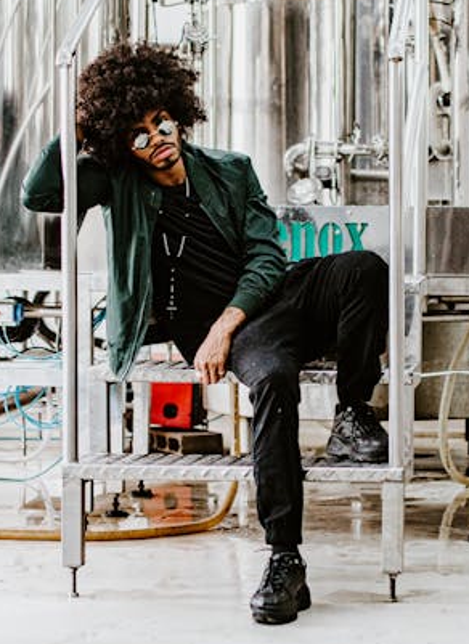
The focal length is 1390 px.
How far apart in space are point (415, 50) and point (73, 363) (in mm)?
1358

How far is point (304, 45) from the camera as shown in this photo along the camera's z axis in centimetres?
500

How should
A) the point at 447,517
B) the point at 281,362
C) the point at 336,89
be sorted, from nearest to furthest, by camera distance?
the point at 281,362
the point at 447,517
the point at 336,89

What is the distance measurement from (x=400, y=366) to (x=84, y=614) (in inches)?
32.8

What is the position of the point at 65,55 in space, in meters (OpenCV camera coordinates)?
(-0.36, -0.57, 3.00)

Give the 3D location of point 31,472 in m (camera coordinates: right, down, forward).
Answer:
(-0.73, 0.54, 5.00)

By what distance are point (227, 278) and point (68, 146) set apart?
51 cm

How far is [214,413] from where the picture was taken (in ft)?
21.6

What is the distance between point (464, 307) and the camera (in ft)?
15.0

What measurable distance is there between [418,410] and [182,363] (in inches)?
77.3

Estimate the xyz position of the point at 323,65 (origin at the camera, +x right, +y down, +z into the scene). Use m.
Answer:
(0.32, -0.92, 4.98)

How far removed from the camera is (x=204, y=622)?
9.24 feet

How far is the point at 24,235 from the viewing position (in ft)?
13.3

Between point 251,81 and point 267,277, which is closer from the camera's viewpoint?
point 267,277

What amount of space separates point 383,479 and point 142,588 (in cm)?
62

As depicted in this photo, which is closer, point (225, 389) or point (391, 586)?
point (391, 586)

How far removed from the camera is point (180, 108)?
3.40m

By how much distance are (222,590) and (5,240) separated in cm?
142

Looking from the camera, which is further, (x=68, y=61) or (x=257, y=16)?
(x=257, y=16)

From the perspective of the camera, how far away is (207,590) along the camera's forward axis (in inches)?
122

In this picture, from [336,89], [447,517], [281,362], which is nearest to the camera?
[281,362]

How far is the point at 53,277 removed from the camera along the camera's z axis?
393 cm

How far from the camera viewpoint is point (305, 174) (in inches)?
194
